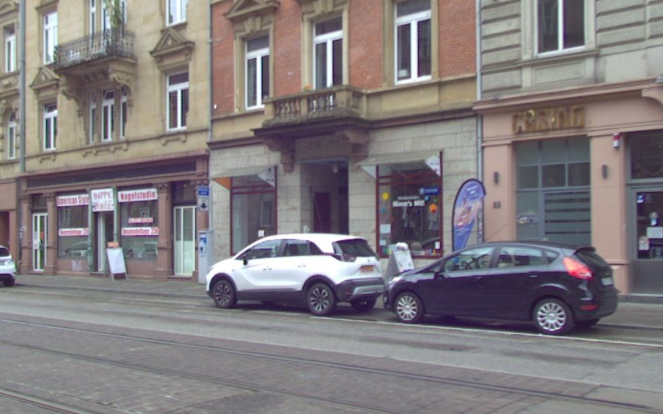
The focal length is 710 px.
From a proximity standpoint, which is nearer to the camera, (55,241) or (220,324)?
(220,324)

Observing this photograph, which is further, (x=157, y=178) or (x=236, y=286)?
(x=157, y=178)

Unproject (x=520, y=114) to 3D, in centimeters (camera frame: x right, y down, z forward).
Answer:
(418, -200, 1649)

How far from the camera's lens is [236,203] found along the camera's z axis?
22.4 metres

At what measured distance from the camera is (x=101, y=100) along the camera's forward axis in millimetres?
26274

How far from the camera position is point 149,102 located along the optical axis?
24.2m

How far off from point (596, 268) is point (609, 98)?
5.50 meters

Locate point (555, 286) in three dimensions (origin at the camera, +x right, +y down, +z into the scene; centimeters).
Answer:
(343, 120, 1140)

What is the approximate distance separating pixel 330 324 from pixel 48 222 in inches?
867

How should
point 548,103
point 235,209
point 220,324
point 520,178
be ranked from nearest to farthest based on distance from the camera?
point 220,324 → point 548,103 → point 520,178 → point 235,209

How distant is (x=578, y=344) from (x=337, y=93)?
13399 millimetres

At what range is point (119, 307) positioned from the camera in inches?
578

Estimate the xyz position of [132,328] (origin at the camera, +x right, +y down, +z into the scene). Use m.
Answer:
(-3.01, 1.78, 10.45)

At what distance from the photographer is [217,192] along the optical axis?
21875 mm

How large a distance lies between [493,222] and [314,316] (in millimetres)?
5905

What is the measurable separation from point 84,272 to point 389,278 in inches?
657

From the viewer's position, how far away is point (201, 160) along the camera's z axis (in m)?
22.3

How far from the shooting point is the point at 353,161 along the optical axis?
19.0m

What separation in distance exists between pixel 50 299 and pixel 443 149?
10.3 m

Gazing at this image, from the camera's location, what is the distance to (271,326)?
11312 mm

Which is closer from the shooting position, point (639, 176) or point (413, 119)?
point (639, 176)

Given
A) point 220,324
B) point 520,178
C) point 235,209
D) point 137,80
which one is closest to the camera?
point 220,324

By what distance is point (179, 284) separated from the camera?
21422 millimetres
